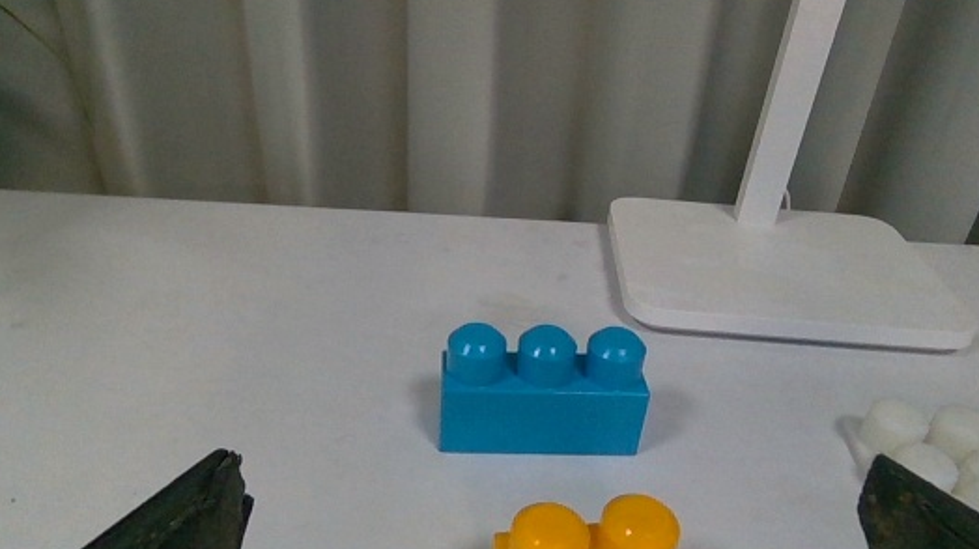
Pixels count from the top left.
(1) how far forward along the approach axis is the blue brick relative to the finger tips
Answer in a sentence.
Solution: Looking down the gripper's axis, the fingertips are behind the blue brick by 20.2 centimeters.
